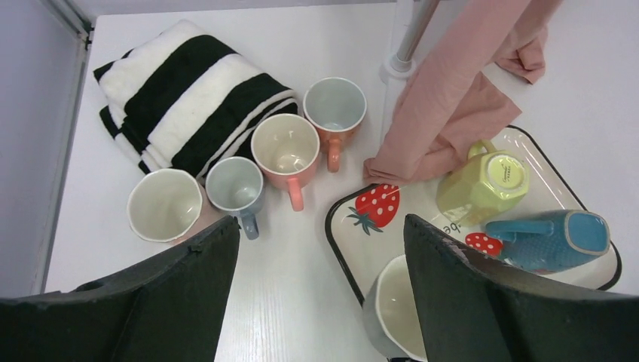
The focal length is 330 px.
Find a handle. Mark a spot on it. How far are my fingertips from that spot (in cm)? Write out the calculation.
Where the fingertips would meet: pixel (320, 222), depth ≈ 14.9 cm
Handle: pixel (294, 182), depth ≈ 38.9 cm
Forward = object depth − fingertip depth = 38.9 − 14.9 = 24.0 cm
Right of the fingertips ≈ -3.4 cm
Down from the fingertips ≈ -1.7 cm
Total distance = √(forward² + right² + down²) = √(24.0² + (-3.4)² + (-1.7)²) = 24.3 cm
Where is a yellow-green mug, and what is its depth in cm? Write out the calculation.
Position in the image: (482, 190)
Opposite edges: (459, 168), (508, 209)
Size in the image = √((508 − 459)² + (209 − 168)²) = 64 px
True size ≈ 7.3 cm
Depth = focal length × true size / size in the image = 330 × 7.3 / 64 = 37.6 cm
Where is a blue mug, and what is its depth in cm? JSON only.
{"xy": [553, 241], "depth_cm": 37.3}
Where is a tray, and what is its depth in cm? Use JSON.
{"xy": [365, 244], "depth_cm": 45.2}
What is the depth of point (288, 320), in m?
0.419
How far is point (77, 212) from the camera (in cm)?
45.8
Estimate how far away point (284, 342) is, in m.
0.411
